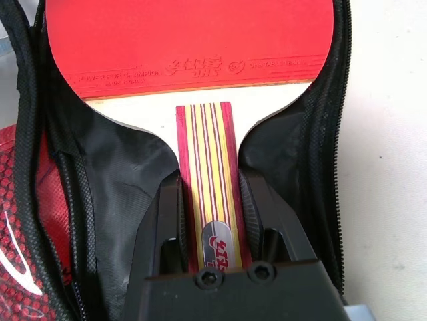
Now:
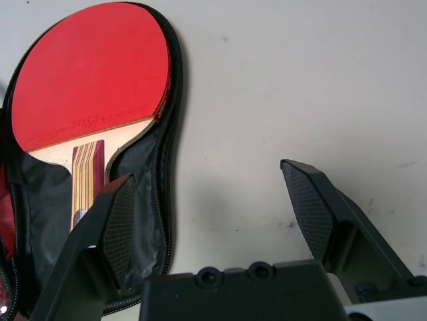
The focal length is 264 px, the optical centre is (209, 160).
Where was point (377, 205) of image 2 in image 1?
out of view
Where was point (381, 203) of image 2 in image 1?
out of view
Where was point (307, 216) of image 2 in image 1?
on the gripper
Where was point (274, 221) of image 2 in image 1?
out of view
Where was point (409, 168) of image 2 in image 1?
out of view
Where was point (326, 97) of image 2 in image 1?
out of view
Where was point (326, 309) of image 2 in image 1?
on the gripper
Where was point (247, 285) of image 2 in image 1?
on the gripper
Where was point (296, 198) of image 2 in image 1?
on the gripper
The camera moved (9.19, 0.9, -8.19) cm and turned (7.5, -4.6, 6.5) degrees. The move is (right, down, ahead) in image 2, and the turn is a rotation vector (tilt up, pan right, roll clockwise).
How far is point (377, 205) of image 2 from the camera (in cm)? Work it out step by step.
In image 1: out of view, so can't triangulate
Depth ≈ 16.5 cm
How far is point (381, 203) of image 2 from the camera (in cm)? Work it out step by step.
In image 1: out of view, so can't triangulate
Depth ≈ 16.4 cm
